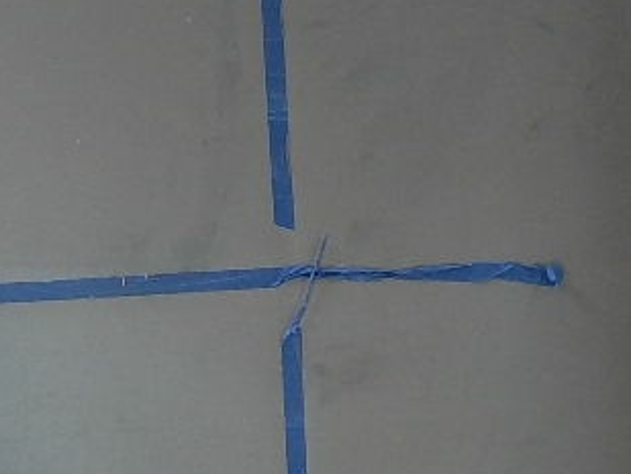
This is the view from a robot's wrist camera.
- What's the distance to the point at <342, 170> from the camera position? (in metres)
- 0.473 m.
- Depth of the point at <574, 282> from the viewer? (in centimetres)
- 48.1 cm.
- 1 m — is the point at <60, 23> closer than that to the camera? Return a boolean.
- True
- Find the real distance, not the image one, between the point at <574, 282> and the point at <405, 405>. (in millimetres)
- 105 mm.
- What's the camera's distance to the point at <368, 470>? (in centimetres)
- 47.8 cm.
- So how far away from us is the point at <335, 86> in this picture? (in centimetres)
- 47.2 cm.
